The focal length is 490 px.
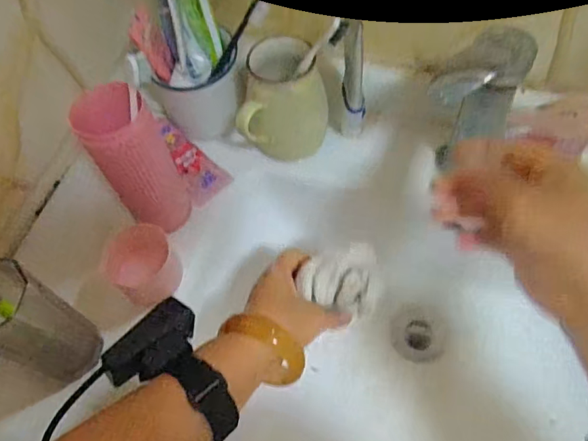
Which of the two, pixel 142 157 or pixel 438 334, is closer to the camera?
pixel 142 157

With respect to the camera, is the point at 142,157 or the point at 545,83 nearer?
the point at 142,157

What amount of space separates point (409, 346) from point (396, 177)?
0.196 metres

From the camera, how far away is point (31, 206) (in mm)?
500

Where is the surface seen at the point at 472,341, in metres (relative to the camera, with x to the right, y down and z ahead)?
(0.198, 0.134, 0.540)

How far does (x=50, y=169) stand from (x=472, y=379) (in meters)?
0.504

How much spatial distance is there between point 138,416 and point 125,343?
5.7 centimetres

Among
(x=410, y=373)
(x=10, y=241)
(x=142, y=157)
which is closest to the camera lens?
(x=142, y=157)

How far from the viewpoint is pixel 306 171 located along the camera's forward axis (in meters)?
0.561

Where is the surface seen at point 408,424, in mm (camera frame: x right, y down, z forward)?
(122, 217, 521)

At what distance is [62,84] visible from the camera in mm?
501

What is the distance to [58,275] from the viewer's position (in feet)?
1.694

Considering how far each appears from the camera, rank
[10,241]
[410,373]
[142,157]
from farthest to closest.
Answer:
[410,373] > [10,241] > [142,157]

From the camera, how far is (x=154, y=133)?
42.3 cm

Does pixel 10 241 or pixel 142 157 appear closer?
pixel 142 157

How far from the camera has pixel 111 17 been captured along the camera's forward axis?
527mm

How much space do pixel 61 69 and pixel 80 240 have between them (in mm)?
178

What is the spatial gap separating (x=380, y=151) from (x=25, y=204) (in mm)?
382

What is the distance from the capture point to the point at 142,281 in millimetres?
458

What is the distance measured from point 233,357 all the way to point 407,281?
293 mm

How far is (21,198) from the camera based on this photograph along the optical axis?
48.8cm

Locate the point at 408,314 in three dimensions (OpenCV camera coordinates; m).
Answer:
(0.135, 0.110, 0.576)

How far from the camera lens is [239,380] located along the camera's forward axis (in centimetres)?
35.2
